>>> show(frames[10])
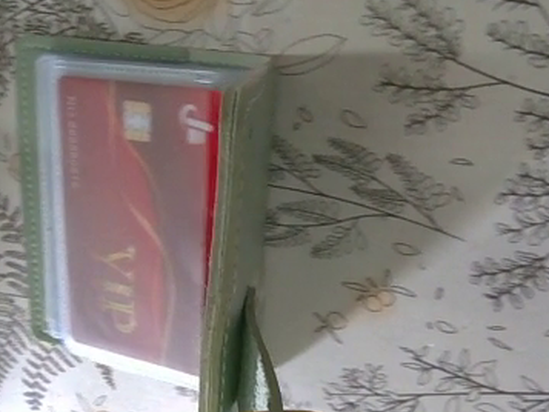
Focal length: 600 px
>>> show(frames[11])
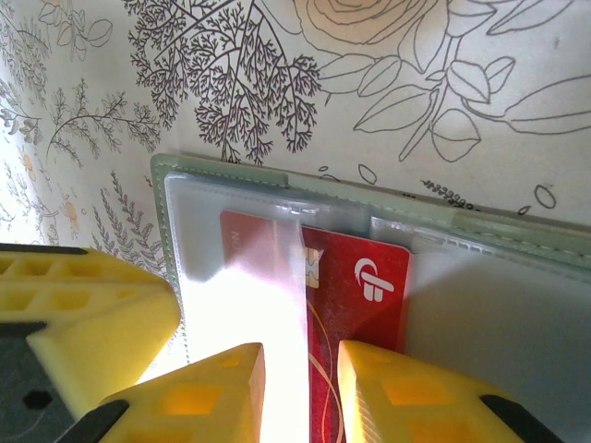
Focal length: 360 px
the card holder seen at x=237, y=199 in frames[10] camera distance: 15.0 centimetres
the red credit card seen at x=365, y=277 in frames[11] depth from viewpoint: 8.6 centimetres
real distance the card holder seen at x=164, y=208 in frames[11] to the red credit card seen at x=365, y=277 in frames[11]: 9.0 centimetres
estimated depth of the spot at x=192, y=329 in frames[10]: 17.3 centimetres
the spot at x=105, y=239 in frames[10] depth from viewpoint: 17.7 centimetres
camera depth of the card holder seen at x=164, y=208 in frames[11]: 14.2 centimetres
